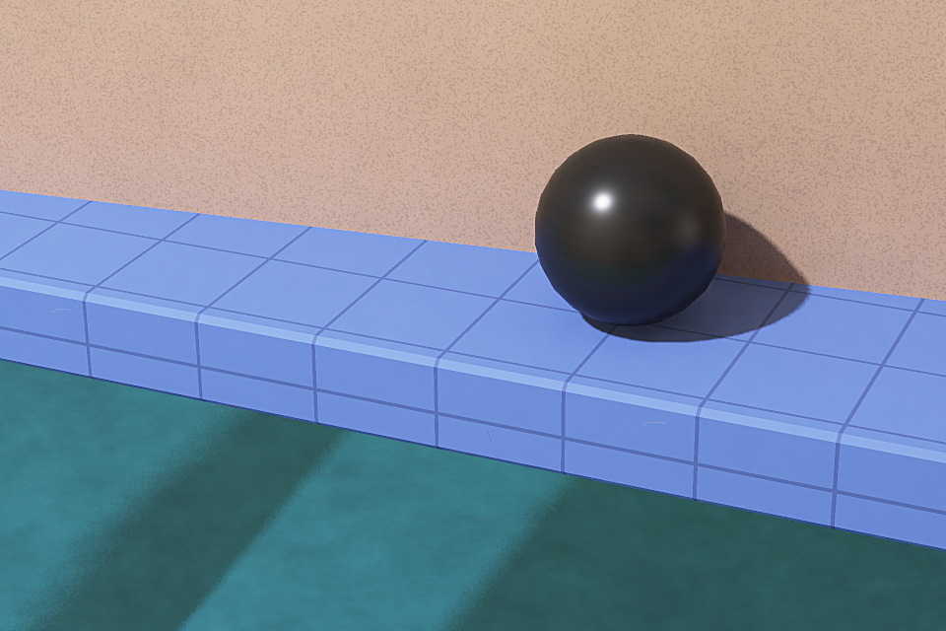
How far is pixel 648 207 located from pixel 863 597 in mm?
1319

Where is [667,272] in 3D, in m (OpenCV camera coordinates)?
(0.056, -0.012, 0.646)

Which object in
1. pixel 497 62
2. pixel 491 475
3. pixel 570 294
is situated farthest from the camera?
pixel 491 475

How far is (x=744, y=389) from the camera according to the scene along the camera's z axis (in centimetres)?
63.7

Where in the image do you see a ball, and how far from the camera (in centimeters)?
[630,230], 64.1 centimeters

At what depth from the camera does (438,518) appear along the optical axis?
79.89 inches

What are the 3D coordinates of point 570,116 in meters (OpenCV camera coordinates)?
(0.030, -0.062, 0.703)

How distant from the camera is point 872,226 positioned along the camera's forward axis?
68.8 centimetres

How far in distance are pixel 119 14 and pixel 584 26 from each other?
157 mm

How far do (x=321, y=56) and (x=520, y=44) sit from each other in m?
0.067

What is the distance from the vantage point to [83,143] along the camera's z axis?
762 mm

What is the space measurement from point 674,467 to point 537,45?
0.475ft

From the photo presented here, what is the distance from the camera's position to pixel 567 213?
2.130 ft

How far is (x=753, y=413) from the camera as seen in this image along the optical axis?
62.4cm

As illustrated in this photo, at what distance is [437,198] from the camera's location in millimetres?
730

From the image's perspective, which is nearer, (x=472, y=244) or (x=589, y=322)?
(x=589, y=322)

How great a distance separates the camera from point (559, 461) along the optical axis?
2.138 ft

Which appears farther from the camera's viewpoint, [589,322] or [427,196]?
[427,196]
